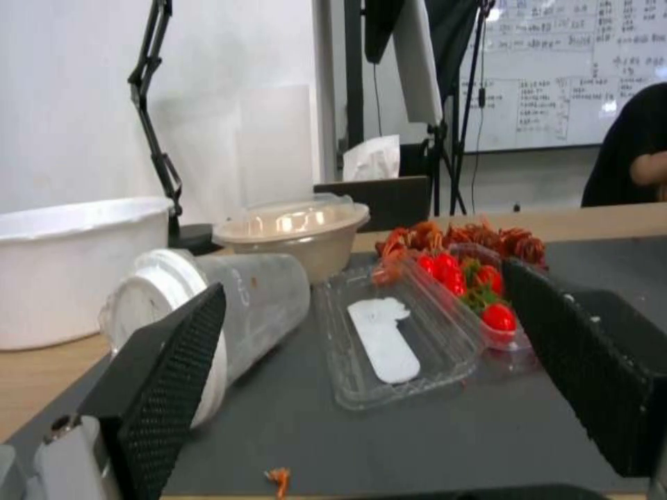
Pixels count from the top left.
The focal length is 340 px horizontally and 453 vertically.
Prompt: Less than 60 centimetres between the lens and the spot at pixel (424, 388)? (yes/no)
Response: yes

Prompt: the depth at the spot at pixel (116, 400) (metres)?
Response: Roughly 0.07 metres from the viewpoint.

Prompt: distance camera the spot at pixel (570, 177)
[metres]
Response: Maybe 2.64 metres.

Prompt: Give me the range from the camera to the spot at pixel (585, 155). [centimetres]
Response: About 259 centimetres from the camera.

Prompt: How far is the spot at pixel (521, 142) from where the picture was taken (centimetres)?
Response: It's about 242 centimetres away.

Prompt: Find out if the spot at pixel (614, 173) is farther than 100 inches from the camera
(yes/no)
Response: no

